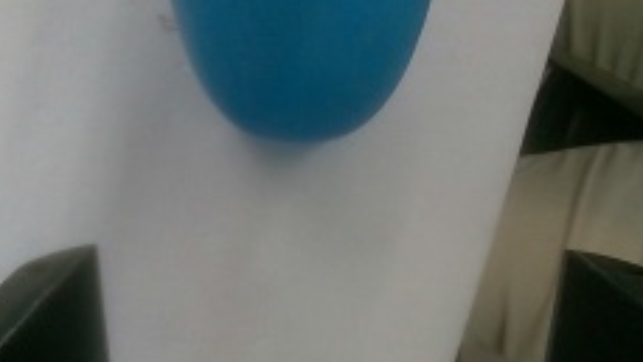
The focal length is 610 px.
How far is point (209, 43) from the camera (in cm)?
11.2
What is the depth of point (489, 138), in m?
0.27
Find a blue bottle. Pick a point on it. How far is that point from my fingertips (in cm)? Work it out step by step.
Where the fingertips would meet: at (319, 304), depth ≈ 11.4 cm
Blue bottle: at (301, 1), depth ≈ 9.9 cm
Ahead = object depth − fingertip depth = 9.9 − 11.4 = -1.5 cm
Right of the fingertips ≈ -0.4 cm
Down from the fingertips ≈ -5.0 cm
Straight-line distance = √(ahead² + right² + down²) = √((-1.5)² + (-0.4)² + (-5.0)²) = 5.2 cm
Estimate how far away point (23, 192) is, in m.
0.27
